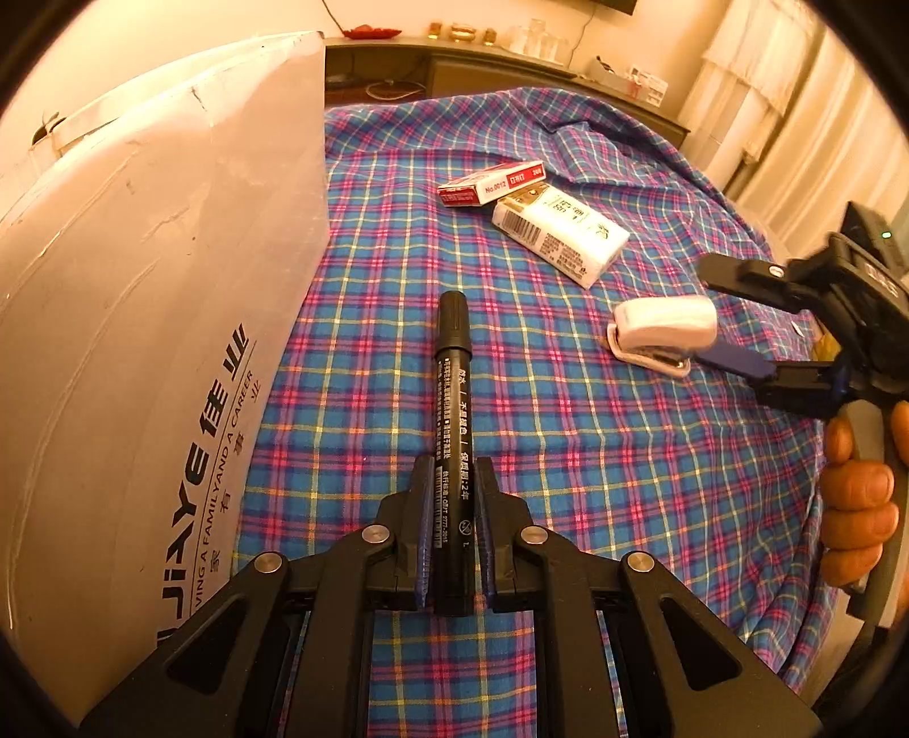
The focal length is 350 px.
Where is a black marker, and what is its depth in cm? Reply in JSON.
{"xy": [453, 531], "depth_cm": 10.5}
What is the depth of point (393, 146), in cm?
25.2
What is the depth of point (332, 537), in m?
0.111
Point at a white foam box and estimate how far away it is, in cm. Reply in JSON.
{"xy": [541, 216], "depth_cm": 18.3}
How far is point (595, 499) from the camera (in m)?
0.131
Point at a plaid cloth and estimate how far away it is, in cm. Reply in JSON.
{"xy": [620, 457], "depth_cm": 14.2}
